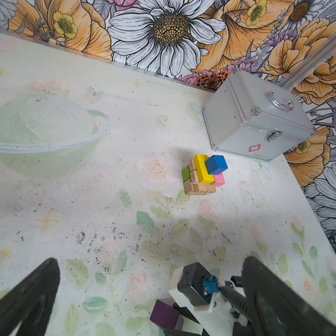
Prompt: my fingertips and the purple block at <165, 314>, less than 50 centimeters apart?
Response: Yes.

